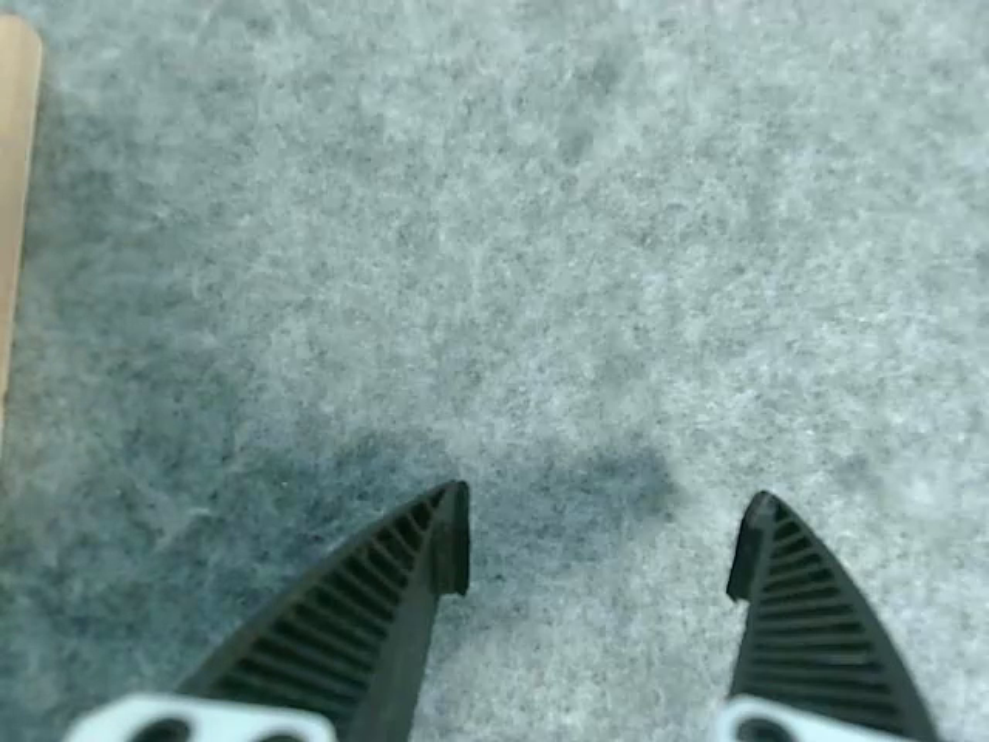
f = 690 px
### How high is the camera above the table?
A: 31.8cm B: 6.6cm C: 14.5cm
C

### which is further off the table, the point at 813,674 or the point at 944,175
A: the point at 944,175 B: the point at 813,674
B

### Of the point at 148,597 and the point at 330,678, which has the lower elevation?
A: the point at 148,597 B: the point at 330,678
A

